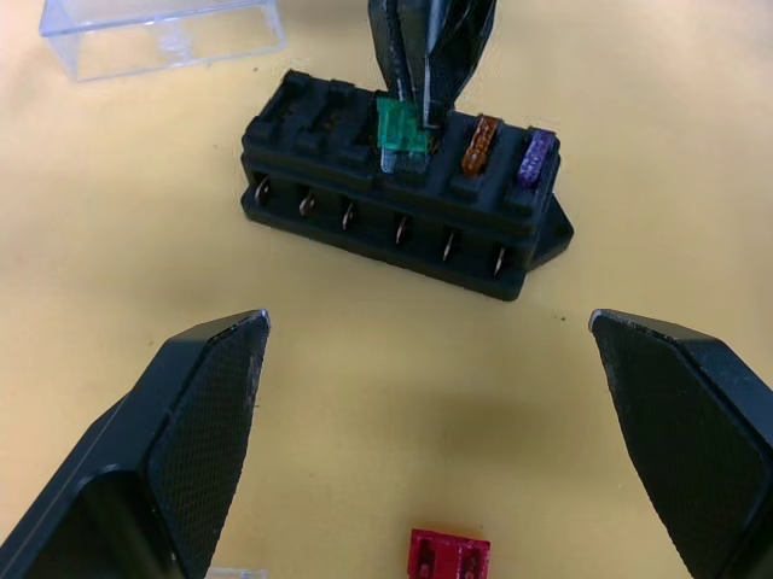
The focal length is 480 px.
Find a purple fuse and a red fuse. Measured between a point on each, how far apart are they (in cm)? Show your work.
Purple fuse: at (533, 158), depth ≈ 12.7 cm
Red fuse: at (449, 557), depth ≈ 10.7 cm
Difference across the image ≈ 10.0 cm
Depth difference = 12.7 − 10.7 = 2.0 cm
Straight-line distance = √(difference across the image² + depth difference²) = √(10.0² + 2.0²) = 10.2 cm
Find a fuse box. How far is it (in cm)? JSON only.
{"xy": [404, 193], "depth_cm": 13.0}
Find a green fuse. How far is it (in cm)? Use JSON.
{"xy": [399, 127], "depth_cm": 12.4}
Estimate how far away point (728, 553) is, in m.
0.062
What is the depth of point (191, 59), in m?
0.199
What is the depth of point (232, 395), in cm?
8.1
